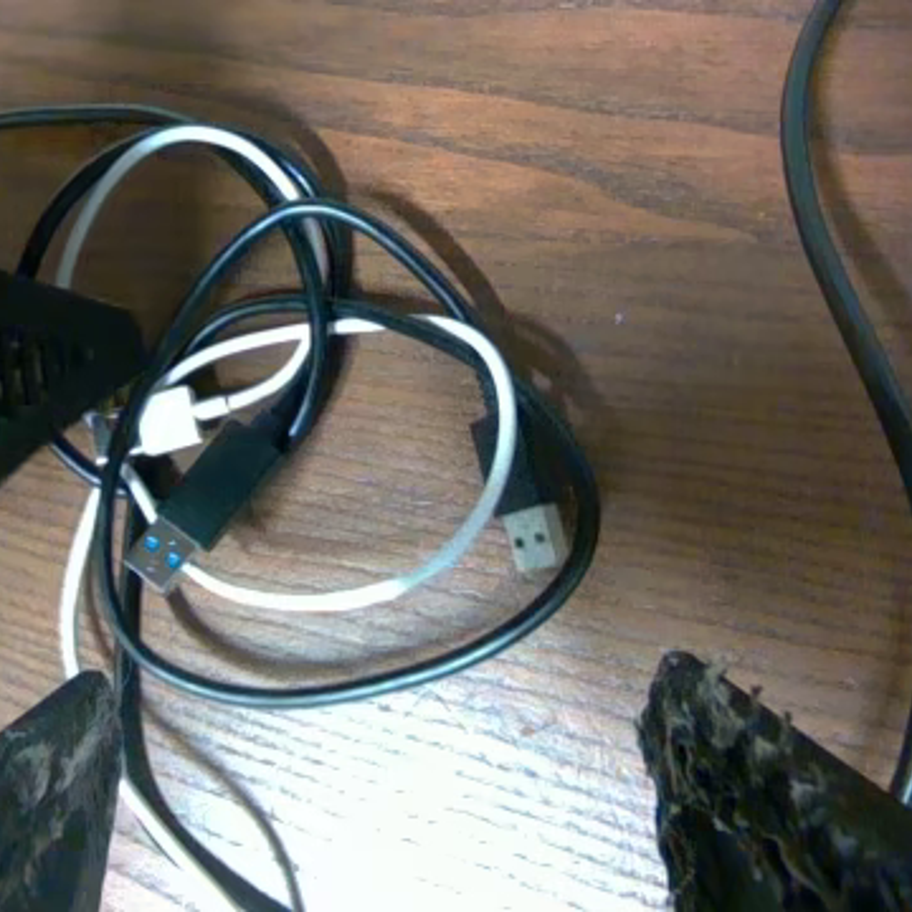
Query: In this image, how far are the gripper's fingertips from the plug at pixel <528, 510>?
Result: 81 mm
